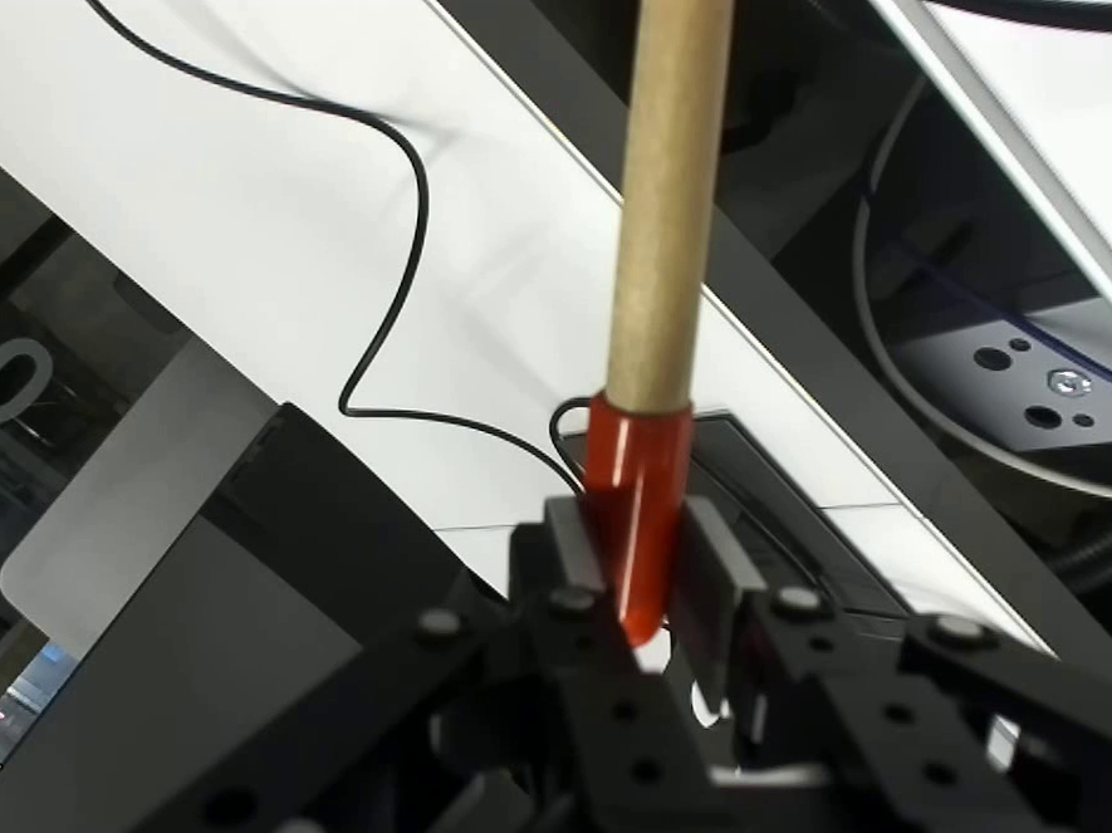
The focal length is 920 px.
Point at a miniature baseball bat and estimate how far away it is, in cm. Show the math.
Location: (666, 214)
Endpoints: (612, 315), (696, 326)
Apparent size = √((696 - 612)² + (326 - 315)²) = 85 px
Actual size ≈ 1.4 cm
Depth = focal length × actual size / apparent size = 920 × 1.4 / 85 = 15.2 cm
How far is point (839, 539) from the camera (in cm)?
58.7
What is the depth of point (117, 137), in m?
0.743
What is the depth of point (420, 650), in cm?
11.4
